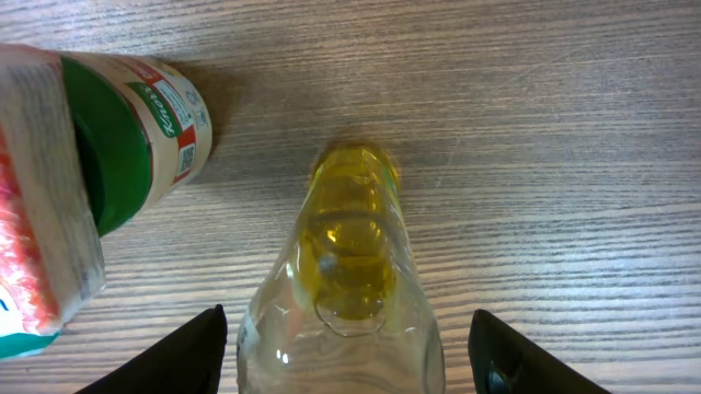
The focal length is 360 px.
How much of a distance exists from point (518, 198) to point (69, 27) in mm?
243

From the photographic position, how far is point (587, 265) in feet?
0.661

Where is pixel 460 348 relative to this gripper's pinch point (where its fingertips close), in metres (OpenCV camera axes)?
(0.073, 0.063, 0.132)

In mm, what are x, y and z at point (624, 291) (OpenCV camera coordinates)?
(163, 56, 206)

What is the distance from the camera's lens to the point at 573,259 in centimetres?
20.1

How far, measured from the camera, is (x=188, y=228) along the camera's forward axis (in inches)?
8.14

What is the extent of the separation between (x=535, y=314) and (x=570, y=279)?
30mm

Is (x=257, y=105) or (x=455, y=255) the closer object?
(x=257, y=105)

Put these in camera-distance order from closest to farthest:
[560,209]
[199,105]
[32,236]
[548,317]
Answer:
[32,236] < [199,105] < [560,209] < [548,317]

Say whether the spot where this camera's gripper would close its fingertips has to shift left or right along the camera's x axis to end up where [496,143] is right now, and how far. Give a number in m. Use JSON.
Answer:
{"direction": "right", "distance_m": 0.076}

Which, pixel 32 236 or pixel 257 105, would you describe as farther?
pixel 257 105

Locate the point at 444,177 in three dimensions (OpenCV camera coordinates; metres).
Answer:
(0.051, -0.010, 0.188)

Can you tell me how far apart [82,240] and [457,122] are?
160 mm

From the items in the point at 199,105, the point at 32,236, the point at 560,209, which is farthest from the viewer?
the point at 560,209

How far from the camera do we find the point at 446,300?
0.704 feet

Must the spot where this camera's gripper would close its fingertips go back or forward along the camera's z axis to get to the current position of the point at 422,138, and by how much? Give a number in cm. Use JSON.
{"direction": "forward", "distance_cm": 8.6}

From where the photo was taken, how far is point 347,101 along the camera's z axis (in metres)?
0.177

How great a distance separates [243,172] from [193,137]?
4.0 centimetres

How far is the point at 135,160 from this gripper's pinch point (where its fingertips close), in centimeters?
8.9

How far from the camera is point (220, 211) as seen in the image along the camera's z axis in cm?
20.2

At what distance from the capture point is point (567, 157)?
0.181m

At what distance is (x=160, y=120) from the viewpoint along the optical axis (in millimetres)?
135

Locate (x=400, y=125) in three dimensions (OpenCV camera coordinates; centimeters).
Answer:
(2.7, -3.6, 18.0)

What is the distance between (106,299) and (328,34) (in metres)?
0.214

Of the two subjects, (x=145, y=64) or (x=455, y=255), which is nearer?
(x=145, y=64)

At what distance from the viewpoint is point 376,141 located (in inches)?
7.21

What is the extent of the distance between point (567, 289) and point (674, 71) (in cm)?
12.3
